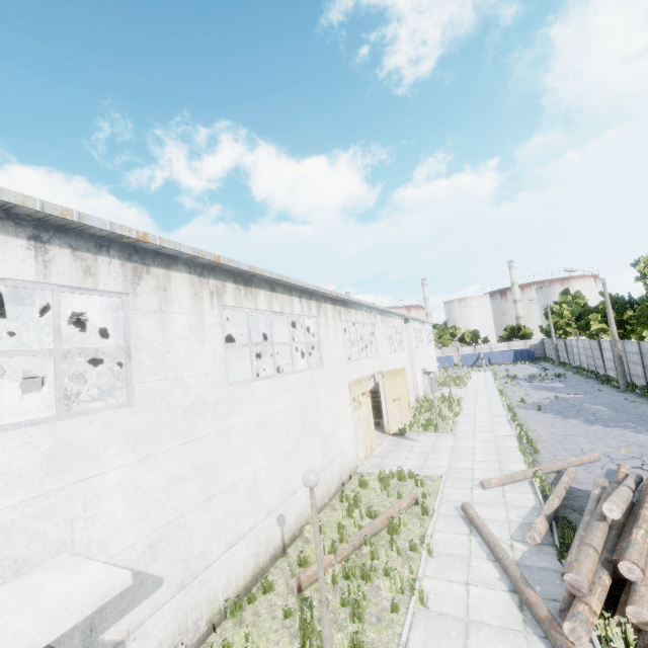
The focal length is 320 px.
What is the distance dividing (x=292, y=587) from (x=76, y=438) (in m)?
5.88

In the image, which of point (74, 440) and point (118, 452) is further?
point (118, 452)

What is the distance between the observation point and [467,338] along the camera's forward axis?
6694 cm

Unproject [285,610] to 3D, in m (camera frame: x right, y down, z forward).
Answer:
(-0.83, 6.07, 6.87)

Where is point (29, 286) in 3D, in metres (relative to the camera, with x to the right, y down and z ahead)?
(-4.35, -0.56, 4.80)

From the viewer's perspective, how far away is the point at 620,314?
27.8 m

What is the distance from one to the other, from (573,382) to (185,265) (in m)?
37.4

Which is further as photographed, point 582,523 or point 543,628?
point 582,523

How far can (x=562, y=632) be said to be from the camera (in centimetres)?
551

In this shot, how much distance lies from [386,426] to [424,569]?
1220 cm

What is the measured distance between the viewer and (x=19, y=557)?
13.9 ft

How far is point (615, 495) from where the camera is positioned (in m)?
7.86

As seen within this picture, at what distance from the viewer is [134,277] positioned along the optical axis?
6.24 meters

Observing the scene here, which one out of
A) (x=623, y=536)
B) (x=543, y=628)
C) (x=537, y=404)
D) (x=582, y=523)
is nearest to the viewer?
(x=543, y=628)

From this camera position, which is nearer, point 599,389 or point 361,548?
point 361,548

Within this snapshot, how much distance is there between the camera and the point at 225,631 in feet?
22.0

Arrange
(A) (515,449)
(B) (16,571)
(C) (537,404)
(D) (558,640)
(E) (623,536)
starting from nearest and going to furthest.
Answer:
(B) (16,571) < (D) (558,640) < (E) (623,536) < (A) (515,449) < (C) (537,404)

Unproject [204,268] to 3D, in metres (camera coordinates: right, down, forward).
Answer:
(-2.94, -1.35, 7.93)

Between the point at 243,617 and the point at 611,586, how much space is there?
302 inches

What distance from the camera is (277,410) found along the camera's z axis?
9.86 meters

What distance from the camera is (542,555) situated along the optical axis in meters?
7.91

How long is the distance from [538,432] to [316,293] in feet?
47.0

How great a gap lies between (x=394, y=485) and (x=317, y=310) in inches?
300
